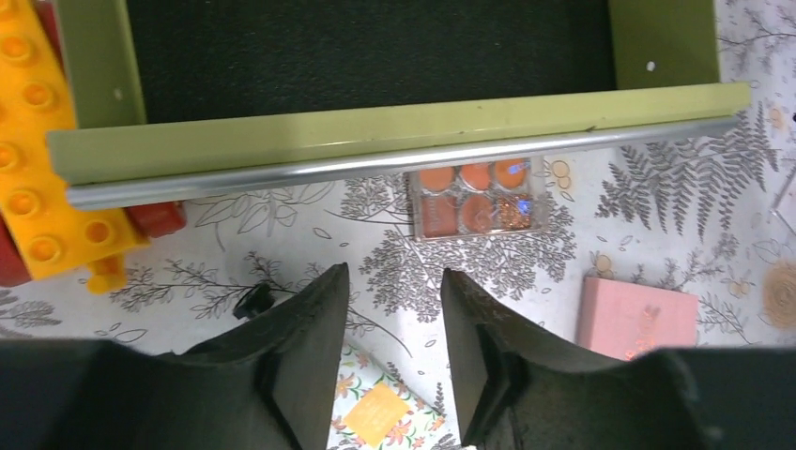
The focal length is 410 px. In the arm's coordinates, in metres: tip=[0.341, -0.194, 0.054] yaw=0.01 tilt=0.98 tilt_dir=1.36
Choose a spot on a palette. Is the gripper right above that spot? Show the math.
Palette: at (473, 199)
Spot straight below the gripper: (368, 275)
Offset right in the image ~ 0.049 m
Offset up in the image ~ 0.037 m
Image right, in the arm's axes = (cos(yaw), sin(yaw)) = (cos(0.01), sin(0.01)) = (1.000, 0.010)
Image up, in the arm's axes = (-sin(yaw), cos(yaw)) = (-0.010, 1.000)
Move = offset right * image right + offset up * image up = 0.049 * (1.000, 0.010) + 0.037 * (-0.010, 1.000) = (0.049, 0.037) m
Goal = tip + move = (0.341, -0.194) + (0.049, 0.037) = (0.390, -0.157) m
Length of the move = sqrt(0.049**2 + 0.037**2) = 0.061 m
Lined up (within 0.02 m)? 0.061 >= 0.02, so no
